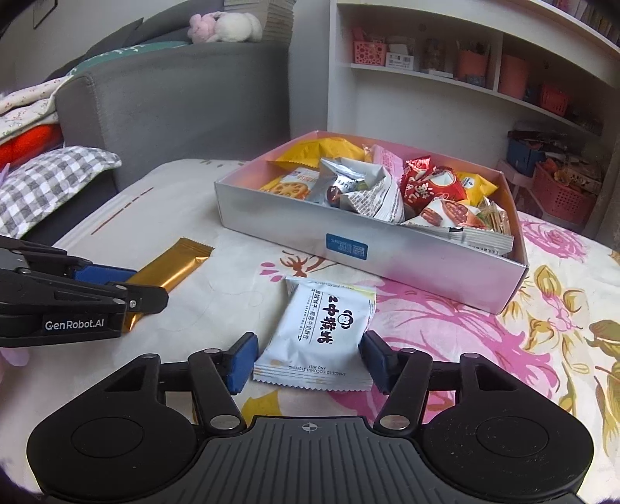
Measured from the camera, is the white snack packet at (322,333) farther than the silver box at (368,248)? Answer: no
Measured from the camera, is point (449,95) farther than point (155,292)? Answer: yes
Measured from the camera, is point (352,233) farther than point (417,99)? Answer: no
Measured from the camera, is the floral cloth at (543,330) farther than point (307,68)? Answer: no
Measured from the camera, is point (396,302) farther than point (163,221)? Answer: no
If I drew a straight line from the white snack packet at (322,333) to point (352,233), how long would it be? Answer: 3.2 in
